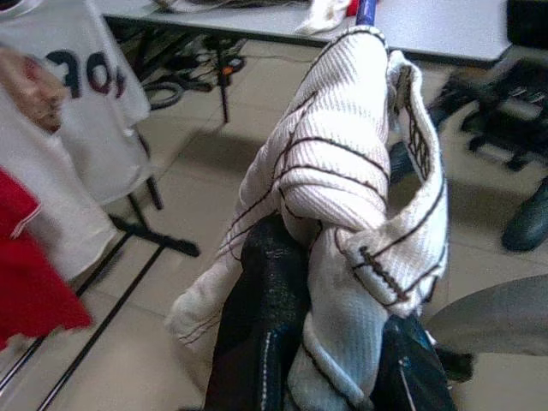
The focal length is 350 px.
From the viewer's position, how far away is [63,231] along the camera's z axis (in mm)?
732

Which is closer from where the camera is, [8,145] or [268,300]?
[268,300]

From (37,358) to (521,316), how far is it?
104.1 centimetres

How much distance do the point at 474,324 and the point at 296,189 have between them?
56.7 cm

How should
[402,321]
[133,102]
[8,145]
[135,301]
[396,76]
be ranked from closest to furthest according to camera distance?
[402,321], [396,76], [8,145], [133,102], [135,301]

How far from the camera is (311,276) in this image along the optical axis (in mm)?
62

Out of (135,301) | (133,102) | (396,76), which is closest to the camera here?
(396,76)

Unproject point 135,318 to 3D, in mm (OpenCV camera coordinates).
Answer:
(-378, 298, 933)

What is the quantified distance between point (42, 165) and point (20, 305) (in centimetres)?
30.5

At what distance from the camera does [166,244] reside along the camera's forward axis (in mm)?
1057

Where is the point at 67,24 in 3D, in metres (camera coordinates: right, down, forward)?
(-0.374, -0.330, 0.617)

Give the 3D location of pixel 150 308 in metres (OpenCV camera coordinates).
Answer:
(-0.345, 0.275, 0.950)

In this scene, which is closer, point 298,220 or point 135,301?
point 298,220

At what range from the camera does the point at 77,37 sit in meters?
0.64

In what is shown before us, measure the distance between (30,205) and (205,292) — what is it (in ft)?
1.91

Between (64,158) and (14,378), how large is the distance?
59.5 centimetres

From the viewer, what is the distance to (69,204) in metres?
0.71

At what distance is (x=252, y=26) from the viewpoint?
2.056 ft

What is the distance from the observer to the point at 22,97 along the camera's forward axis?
1.779 feet

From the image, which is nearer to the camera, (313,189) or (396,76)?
(313,189)

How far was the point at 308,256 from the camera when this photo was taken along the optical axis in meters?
0.07

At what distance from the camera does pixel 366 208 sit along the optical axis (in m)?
0.06

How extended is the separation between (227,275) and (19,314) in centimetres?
84.2
